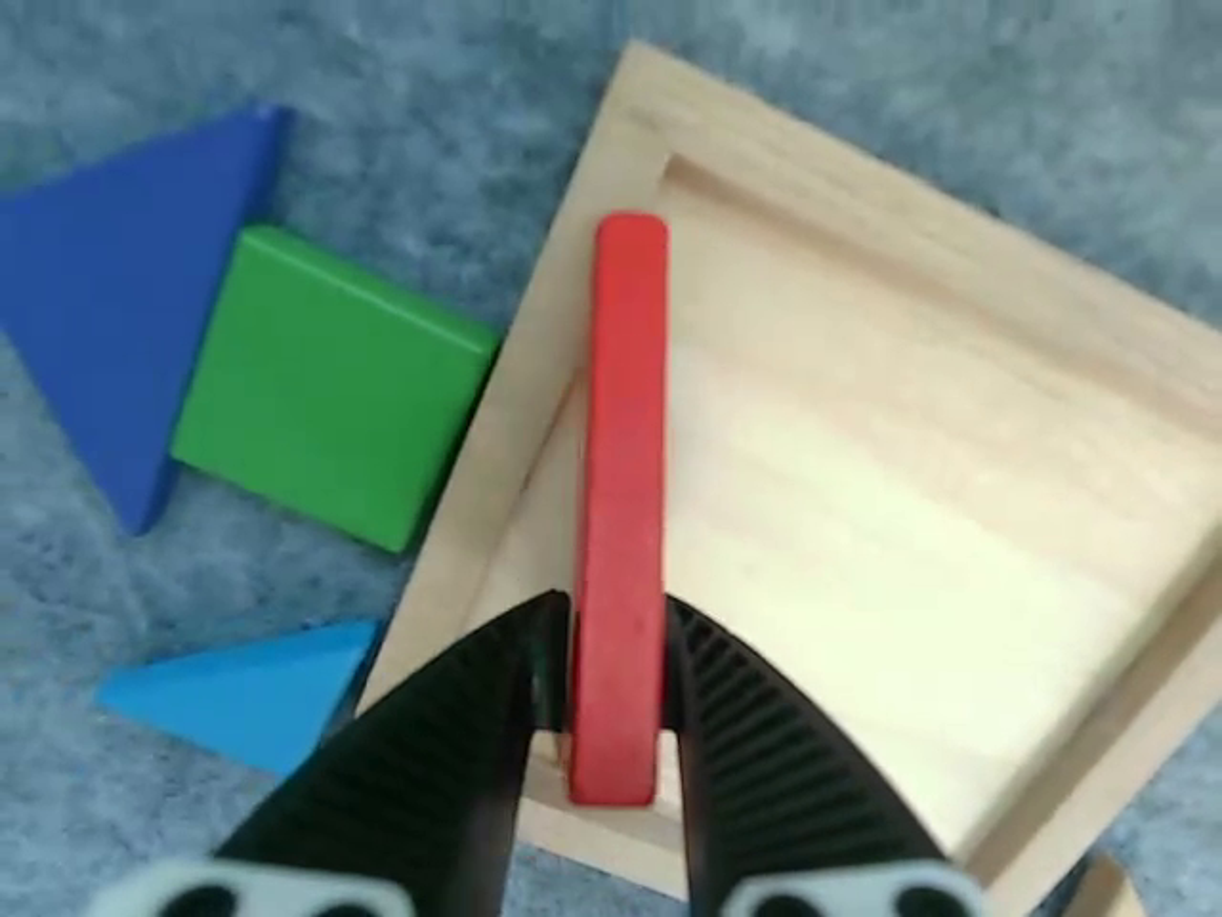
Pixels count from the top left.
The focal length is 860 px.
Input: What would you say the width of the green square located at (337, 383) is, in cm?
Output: About 3.6 cm.
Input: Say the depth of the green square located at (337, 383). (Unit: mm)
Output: About 118 mm.
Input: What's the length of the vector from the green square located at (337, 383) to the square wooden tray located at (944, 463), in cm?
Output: About 8.8 cm.
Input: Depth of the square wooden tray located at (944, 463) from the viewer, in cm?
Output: About 12.9 cm.
